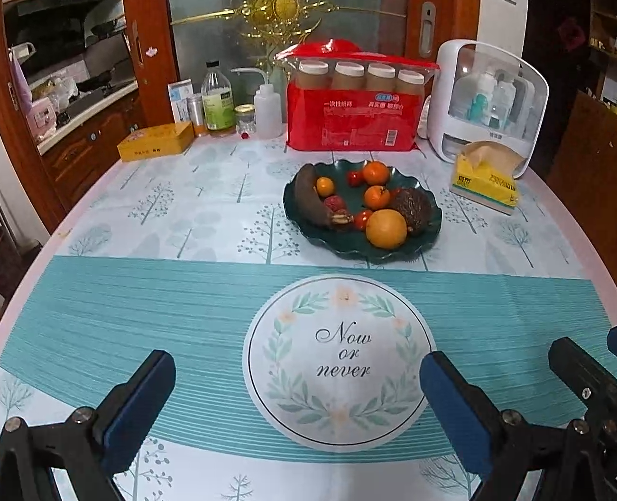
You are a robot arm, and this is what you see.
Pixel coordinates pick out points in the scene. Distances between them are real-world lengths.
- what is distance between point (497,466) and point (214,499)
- approximately 238 mm
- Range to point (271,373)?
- approximately 264 mm
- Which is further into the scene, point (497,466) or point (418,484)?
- point (418,484)
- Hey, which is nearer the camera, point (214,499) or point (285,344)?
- point (214,499)
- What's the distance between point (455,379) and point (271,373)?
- approximately 214 mm
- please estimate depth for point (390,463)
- approximately 200 mm
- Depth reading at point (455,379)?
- approximately 83 mm
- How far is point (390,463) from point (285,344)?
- approximately 160 mm
